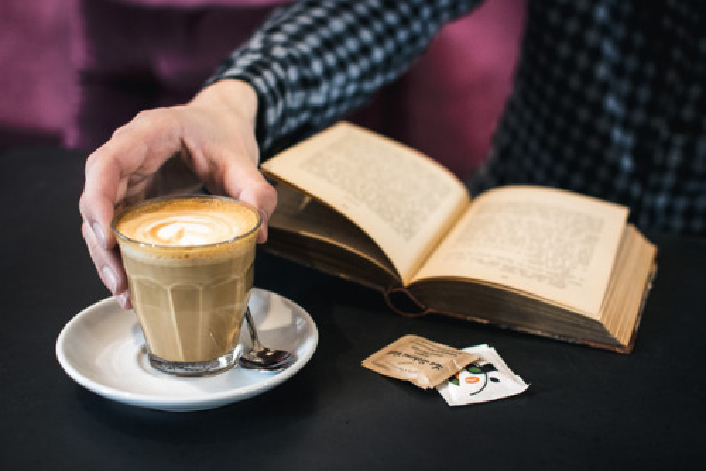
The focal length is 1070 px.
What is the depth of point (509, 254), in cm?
67.7
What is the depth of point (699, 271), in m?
0.740
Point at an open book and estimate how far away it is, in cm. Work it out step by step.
Position in the image: (461, 241)
Edge pixels: (263, 171), (644, 295)
Size in pixels = √((644 − 263)² + (295 − 171)²) = 401 px
Actual size ≈ 25.7 cm
Depth = focal length × actual size ÷ size in pixels = 1070 × 25.7 ÷ 401 = 68.6 cm
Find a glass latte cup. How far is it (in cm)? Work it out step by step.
Position in the image: (189, 277)
Edge pixels: (184, 196), (194, 375)
Size in pixels = √((194 − 184)² + (375 − 196)²) = 179 px
Actual size ≈ 9.5 cm
Depth = focal length × actual size ÷ size in pixels = 1070 × 9.5 ÷ 179 = 56.8 cm
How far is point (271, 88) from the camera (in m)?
0.804
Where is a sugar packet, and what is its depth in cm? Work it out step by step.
Position in the image: (418, 361)
Edge pixels: (363, 360), (477, 358)
Size in pixels = √((477 − 363)² + (360 − 358)²) = 114 px
Actual size ≈ 6.3 cm
Depth = focal length × actual size ÷ size in pixels = 1070 × 6.3 ÷ 114 = 59.1 cm
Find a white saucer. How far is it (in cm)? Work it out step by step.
Position in the image: (139, 384)
Edge pixels: (60, 361), (314, 350)
Size in pixels = √((314 − 60)² + (361 − 350)²) = 254 px
Actual size ≈ 13.6 cm
Depth = focal length × actual size ÷ size in pixels = 1070 × 13.6 ÷ 254 = 57.3 cm
